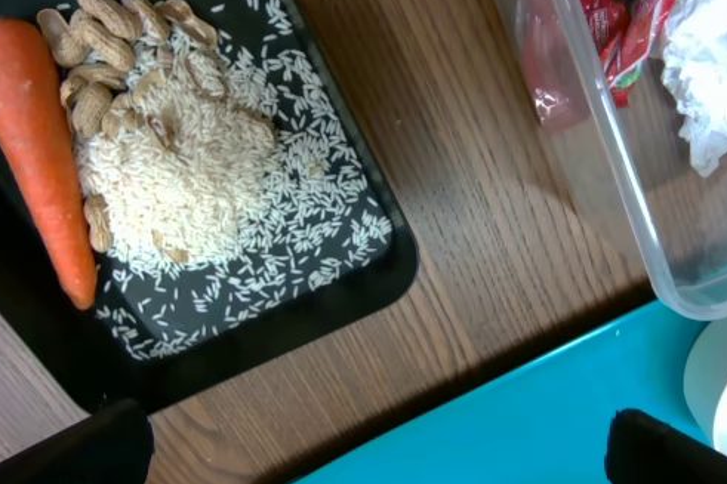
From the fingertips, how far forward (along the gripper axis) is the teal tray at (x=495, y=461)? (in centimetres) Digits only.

14.6

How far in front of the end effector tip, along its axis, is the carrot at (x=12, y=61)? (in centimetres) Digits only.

14.2

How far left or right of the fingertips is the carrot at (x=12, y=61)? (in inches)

6.0 left

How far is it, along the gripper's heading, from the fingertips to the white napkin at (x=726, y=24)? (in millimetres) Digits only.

155

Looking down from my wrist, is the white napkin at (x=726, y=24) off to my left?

Nope

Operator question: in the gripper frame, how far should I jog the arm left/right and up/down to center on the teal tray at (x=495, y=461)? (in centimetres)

7.3 right and 17.8 down

